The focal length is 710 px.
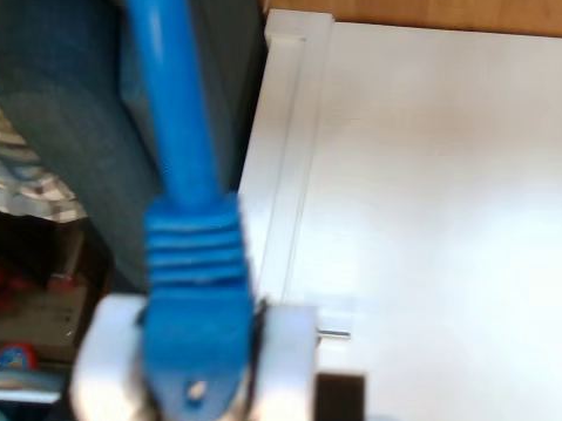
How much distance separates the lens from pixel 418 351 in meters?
1.600

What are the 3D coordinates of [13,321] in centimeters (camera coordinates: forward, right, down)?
(364.1, -132.6, 55.4)

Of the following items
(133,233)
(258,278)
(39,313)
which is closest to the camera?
(133,233)

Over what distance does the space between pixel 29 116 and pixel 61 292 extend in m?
2.715

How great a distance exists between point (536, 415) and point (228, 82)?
1010mm

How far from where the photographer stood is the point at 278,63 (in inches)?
79.43

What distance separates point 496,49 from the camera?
1922mm

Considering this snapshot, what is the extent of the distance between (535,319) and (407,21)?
2.934 feet

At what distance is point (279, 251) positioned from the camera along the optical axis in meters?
1.772

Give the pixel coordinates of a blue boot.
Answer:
(196,284)

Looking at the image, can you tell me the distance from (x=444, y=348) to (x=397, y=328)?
0.113 m

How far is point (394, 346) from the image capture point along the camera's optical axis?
1.614 m

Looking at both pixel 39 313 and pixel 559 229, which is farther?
pixel 39 313

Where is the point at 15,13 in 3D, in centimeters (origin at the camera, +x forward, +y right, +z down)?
(112.9, -40.8, -30.4)

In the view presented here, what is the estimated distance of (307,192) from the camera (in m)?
1.827

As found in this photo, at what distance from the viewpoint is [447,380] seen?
156.2cm

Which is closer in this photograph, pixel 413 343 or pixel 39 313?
pixel 413 343

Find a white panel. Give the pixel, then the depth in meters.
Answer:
(445, 225), 1.720 meters

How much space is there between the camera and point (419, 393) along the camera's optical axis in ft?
5.124
